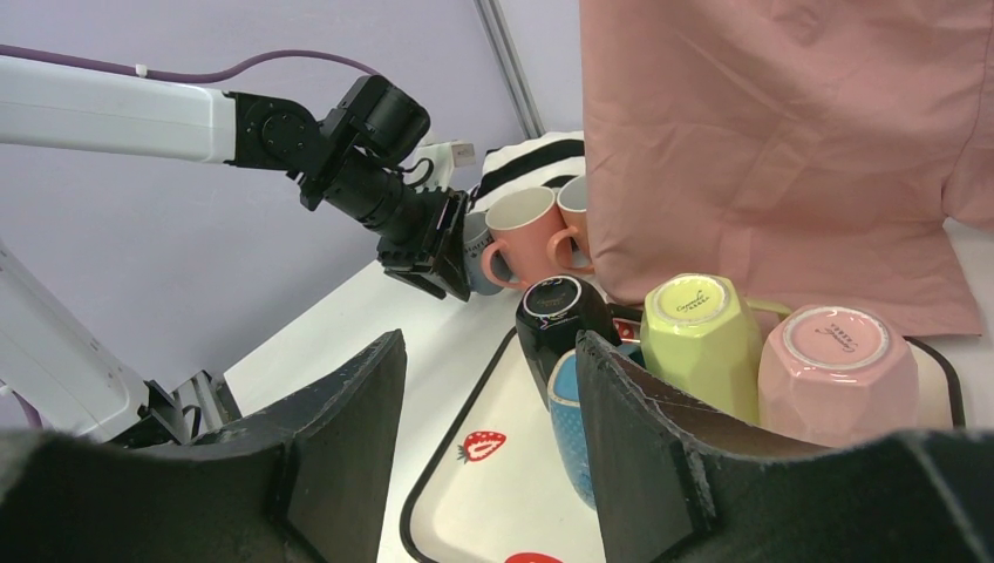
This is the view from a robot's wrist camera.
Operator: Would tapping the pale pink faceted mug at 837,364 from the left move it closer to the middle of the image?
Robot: no
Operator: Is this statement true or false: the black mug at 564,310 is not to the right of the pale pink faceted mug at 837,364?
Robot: true
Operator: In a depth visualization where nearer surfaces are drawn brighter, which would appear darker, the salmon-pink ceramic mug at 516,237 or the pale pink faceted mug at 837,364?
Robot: the salmon-pink ceramic mug
